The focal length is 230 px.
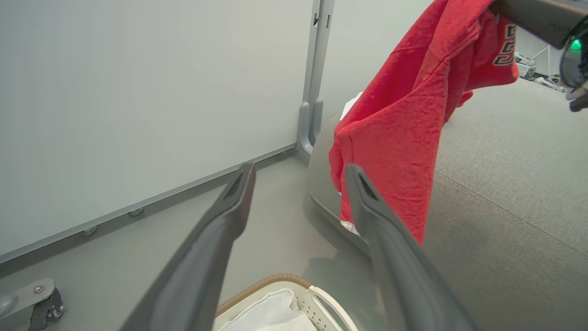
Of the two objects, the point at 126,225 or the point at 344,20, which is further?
the point at 344,20

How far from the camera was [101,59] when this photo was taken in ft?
1.236

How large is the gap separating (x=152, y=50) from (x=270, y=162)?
0.533 metres

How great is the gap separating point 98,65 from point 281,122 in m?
0.490

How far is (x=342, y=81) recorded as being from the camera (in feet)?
2.829

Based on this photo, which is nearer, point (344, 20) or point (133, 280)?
point (133, 280)

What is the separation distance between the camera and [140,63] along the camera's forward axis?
0.419 m

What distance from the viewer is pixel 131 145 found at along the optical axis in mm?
482

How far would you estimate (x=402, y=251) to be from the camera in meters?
0.065

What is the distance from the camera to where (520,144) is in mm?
396

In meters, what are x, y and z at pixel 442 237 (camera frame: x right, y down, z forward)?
(0.239, 0.133, 0.359)

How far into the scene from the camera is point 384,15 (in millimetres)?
816

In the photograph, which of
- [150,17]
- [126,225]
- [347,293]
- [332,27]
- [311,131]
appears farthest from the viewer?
[311,131]

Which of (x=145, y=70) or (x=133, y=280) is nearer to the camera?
(x=145, y=70)

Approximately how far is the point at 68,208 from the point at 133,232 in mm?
163

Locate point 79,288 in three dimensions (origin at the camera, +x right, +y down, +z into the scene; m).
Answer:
(-0.469, 0.287, 0.450)

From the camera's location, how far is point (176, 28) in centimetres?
42.9

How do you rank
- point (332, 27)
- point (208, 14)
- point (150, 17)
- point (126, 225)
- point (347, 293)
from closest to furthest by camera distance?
1. point (150, 17)
2. point (208, 14)
3. point (347, 293)
4. point (126, 225)
5. point (332, 27)

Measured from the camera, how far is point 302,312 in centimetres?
40.0

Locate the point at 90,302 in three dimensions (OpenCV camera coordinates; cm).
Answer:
(-42.9, 30.5, 43.3)

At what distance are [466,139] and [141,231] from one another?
780mm

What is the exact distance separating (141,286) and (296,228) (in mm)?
388

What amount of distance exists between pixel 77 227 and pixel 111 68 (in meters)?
0.379
